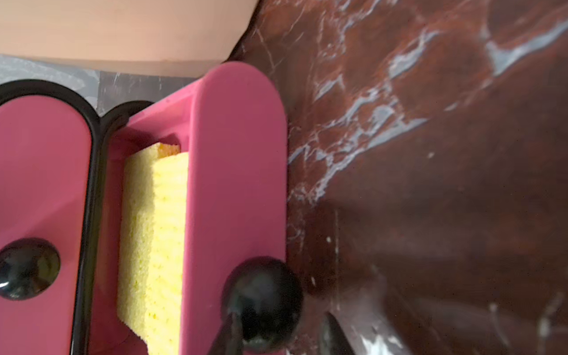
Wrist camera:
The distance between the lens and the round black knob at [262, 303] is 10.5cm.
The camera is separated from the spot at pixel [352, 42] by 11.7cm.
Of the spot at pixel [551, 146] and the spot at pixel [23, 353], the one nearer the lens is the spot at pixel [551, 146].
